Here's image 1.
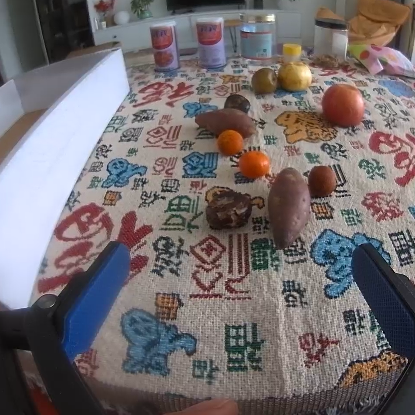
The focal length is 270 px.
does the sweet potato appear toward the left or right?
Right.

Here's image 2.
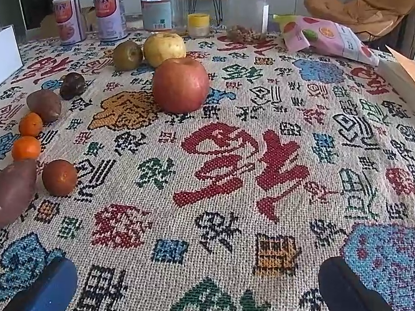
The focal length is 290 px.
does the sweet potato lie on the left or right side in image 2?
Left.

